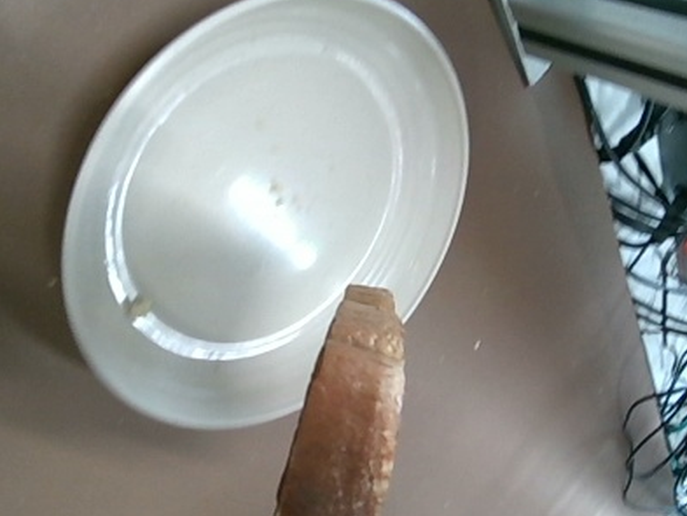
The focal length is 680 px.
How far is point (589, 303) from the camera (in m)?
0.593
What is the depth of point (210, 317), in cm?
31.3
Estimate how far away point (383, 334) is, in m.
0.126
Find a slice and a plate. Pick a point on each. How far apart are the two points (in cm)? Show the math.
Slice: at (334, 483), depth ≈ 11.4 cm
Plate: at (280, 163), depth ≈ 29.7 cm
Difference in the image plane ≈ 9.3 cm
Depth difference = 29.7 - 11.4 = 18.3 cm
Total distance = √(difference in the image plane² + depth difference²) = √(9.3² + 18.3²) = 20.5 cm
